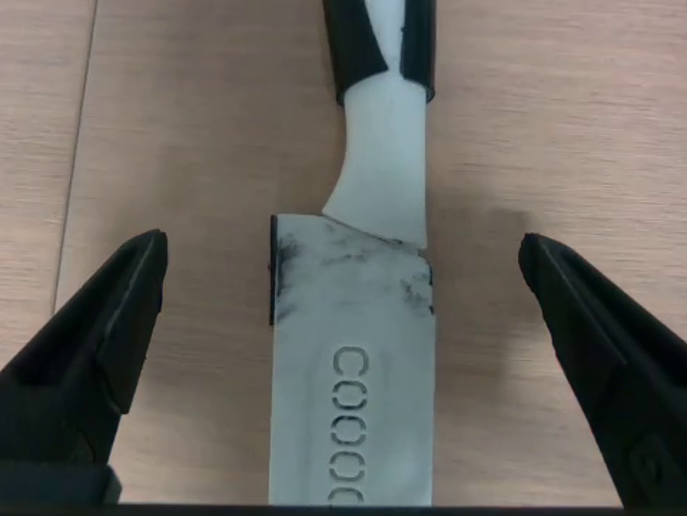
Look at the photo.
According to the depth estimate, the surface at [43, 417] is 6.5 centimeters from the camera.
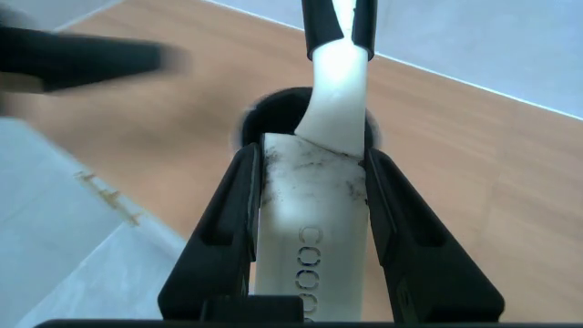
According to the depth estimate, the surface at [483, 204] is 45.6 centimeters from the camera.
